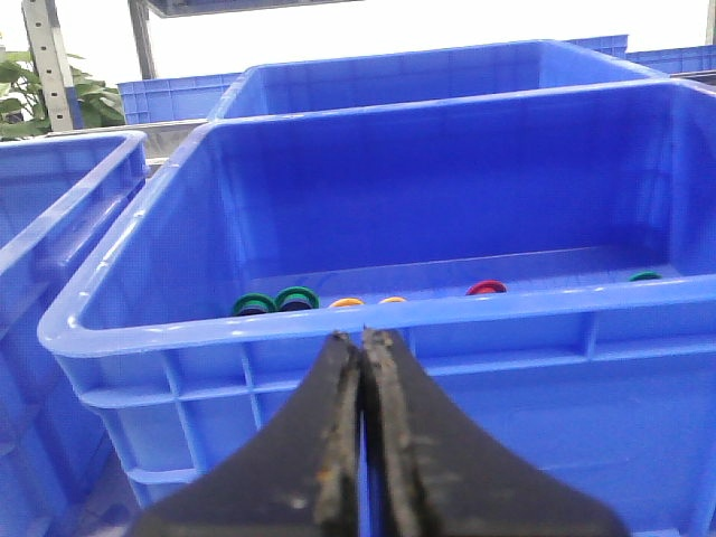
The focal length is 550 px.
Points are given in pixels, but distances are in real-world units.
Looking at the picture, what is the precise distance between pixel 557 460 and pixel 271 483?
0.222m

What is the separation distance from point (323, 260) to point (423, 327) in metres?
0.335

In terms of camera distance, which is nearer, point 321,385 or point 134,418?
point 321,385

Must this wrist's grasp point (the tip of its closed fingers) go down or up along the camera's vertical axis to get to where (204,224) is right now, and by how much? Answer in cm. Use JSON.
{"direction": "up", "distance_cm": 4.9}

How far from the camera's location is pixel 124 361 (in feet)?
0.682

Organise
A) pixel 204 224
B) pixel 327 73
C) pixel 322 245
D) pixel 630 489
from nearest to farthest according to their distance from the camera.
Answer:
pixel 630 489, pixel 204 224, pixel 322 245, pixel 327 73

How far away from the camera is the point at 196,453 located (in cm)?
22.8

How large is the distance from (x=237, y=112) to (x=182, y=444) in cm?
42.1

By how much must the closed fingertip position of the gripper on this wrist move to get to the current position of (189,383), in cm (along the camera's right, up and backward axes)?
(-6.5, -2.0, -9.8)

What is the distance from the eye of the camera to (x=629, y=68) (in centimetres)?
54.7

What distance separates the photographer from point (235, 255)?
504 mm

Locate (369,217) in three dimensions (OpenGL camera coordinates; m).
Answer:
(0.010, 0.026, -0.517)

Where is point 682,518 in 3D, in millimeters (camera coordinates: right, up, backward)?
(158, -133, -271)

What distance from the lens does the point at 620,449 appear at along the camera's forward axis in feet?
0.810

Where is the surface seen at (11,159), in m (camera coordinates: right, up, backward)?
(-0.300, 0.074, -0.481)

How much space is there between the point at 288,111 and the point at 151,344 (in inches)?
24.68

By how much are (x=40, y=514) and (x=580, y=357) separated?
27.1cm

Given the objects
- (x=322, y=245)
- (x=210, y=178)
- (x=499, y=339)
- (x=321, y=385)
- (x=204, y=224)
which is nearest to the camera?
(x=321, y=385)

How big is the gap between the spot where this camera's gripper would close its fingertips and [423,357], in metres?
0.103

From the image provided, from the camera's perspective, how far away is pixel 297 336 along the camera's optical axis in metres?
0.200

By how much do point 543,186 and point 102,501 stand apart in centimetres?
42.4

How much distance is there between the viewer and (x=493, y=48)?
29.49 inches

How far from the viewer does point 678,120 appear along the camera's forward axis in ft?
1.564

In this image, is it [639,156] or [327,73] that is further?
[327,73]

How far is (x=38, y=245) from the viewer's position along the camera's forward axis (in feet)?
0.971

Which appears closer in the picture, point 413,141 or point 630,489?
point 630,489

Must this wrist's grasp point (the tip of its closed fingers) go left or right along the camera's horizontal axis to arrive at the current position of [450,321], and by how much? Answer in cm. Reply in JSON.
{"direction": "right", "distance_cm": 3.4}
